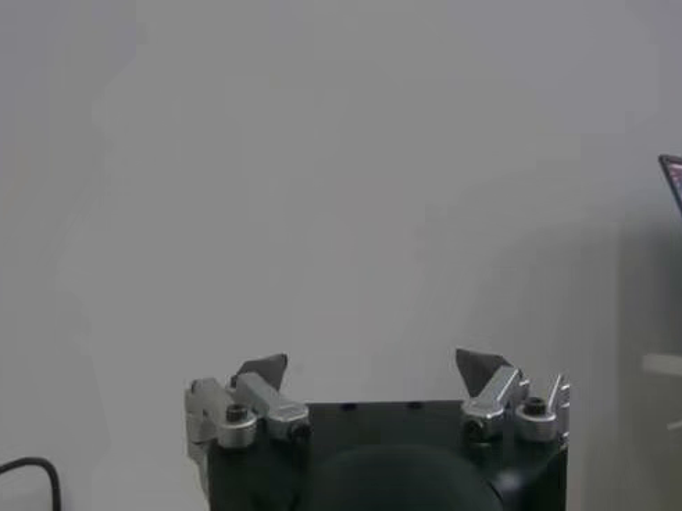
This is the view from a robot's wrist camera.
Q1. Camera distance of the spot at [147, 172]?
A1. 51.1 cm

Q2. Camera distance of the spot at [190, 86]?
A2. 52.8 cm

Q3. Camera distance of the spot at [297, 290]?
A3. 51.6 cm

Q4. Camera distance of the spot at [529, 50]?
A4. 60.1 cm

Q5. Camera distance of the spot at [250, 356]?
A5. 50.0 cm

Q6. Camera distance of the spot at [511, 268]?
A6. 55.4 cm

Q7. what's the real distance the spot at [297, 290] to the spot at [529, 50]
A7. 44.2 cm

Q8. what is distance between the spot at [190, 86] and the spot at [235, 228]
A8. 17.0 cm

